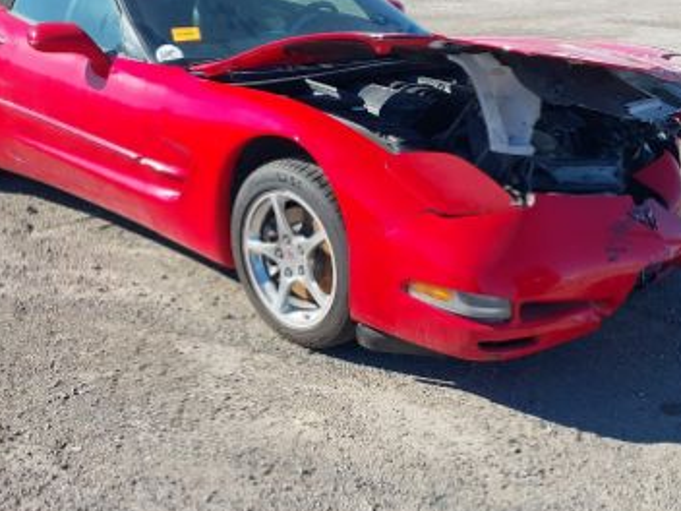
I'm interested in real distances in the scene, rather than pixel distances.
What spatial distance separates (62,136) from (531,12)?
11428mm

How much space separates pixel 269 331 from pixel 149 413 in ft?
2.32

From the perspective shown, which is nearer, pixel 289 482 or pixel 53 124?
pixel 289 482

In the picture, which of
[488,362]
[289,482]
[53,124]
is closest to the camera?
[289,482]

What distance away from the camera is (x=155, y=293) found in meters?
4.17

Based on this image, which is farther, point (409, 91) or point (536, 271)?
point (409, 91)

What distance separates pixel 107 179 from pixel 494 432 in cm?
203

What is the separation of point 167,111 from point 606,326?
6.29 feet

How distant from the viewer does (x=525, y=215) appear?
10.4ft

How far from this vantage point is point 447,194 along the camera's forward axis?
3.15m

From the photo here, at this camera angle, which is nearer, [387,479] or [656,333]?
[387,479]

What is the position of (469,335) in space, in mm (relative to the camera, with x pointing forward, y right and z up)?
(3113, 400, -249)

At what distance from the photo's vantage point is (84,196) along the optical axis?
451 cm

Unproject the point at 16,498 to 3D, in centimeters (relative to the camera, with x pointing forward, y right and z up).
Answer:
(280, -90, -67)

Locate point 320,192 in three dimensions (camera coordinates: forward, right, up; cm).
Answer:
(337, -7, 21)

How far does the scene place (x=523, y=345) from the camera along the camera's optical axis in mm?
3219

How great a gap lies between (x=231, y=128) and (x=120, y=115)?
2.19ft

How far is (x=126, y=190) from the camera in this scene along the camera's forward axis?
4.18m

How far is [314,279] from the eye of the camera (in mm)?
3573

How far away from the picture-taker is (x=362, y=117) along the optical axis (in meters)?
3.71

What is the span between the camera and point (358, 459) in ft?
9.95

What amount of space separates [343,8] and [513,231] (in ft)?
6.77

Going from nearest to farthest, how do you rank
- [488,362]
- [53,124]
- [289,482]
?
[289,482]
[488,362]
[53,124]
